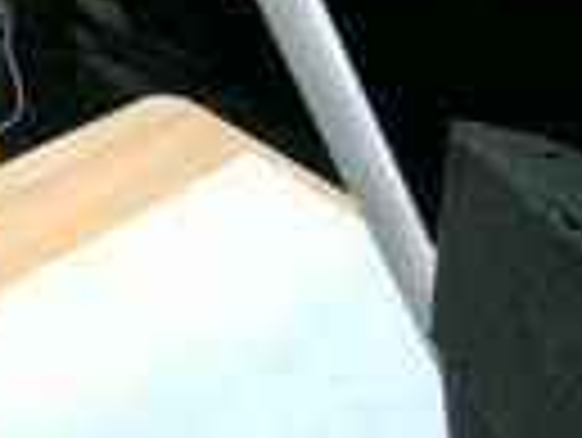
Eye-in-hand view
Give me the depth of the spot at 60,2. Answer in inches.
62.8 in.
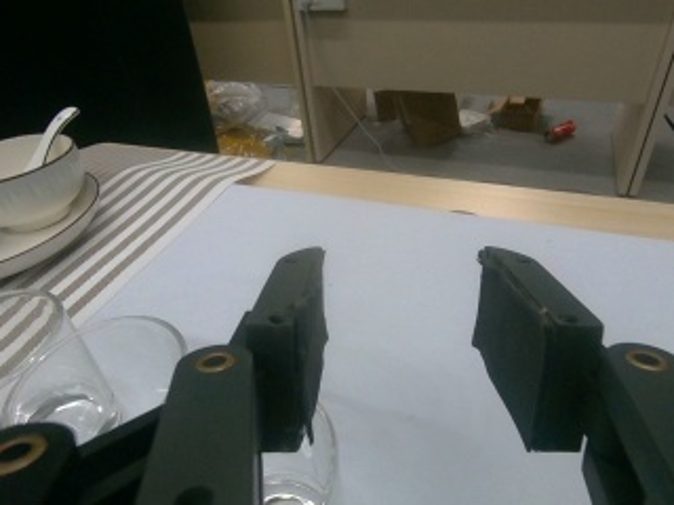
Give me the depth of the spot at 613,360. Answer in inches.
2.5 in.
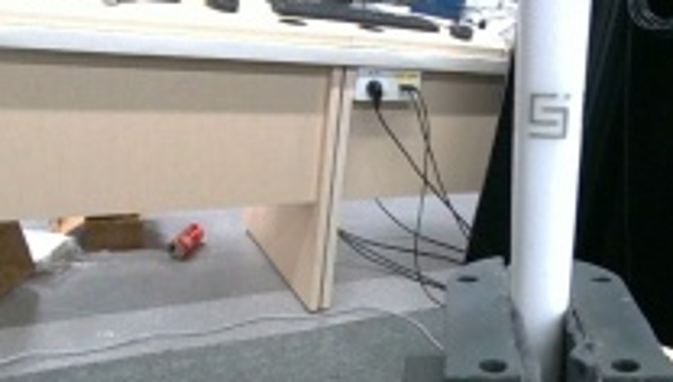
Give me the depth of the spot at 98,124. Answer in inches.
61.8 in.
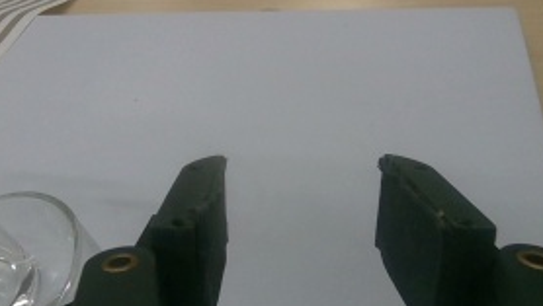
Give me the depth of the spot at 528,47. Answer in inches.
13.3 in.
